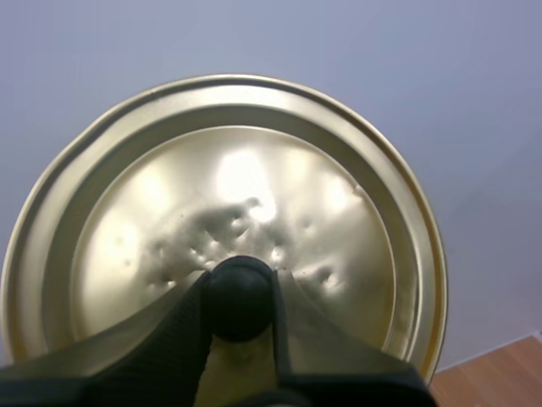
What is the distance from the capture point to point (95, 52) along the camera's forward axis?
19.9 centimetres

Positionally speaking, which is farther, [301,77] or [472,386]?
[472,386]

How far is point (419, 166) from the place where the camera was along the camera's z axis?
0.303 m

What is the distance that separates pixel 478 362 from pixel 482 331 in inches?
2.33

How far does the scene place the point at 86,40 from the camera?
0.640ft

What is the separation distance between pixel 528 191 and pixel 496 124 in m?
0.109

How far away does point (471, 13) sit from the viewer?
25.2 centimetres

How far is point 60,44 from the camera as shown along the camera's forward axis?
0.631ft

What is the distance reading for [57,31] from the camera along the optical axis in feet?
0.623

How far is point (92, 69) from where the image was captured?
7.96 inches

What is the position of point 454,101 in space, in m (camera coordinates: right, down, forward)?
(0.153, -0.088, 0.282)

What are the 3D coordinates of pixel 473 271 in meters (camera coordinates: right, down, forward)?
(0.241, 0.085, 0.400)

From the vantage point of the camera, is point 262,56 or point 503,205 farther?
point 503,205

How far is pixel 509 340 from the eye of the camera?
0.509 meters

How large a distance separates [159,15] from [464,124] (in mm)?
264

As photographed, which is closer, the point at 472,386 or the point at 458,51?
the point at 458,51

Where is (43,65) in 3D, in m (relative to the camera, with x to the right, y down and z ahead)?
(-0.140, -0.082, 0.195)

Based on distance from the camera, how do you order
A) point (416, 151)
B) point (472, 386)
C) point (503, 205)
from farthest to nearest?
point (472, 386), point (503, 205), point (416, 151)

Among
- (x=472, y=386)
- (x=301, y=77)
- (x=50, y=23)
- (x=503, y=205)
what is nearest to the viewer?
(x=50, y=23)

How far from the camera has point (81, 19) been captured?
0.190 metres

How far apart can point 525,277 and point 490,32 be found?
1.103 ft

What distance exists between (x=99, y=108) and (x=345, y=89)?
0.174 meters

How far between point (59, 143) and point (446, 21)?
0.960 ft
